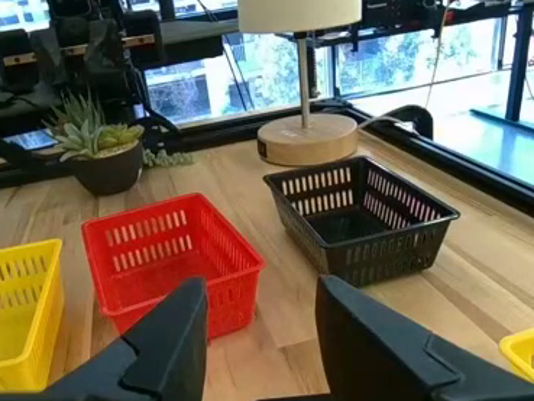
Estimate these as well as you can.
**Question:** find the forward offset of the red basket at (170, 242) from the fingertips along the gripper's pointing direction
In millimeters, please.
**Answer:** 315 mm.

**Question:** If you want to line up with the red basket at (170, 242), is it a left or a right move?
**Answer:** Left.

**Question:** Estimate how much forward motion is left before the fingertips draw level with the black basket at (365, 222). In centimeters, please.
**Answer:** 34 cm.

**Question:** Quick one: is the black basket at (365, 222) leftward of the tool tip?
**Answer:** Nope.

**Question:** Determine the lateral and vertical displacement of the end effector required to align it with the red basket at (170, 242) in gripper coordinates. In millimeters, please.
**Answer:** 58 mm to the left; 125 mm down.

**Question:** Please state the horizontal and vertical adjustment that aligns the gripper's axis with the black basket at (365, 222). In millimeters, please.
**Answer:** 136 mm to the right; 115 mm down.

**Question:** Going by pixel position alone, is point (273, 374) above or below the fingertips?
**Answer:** Below.

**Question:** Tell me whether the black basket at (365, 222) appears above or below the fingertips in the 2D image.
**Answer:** Above.

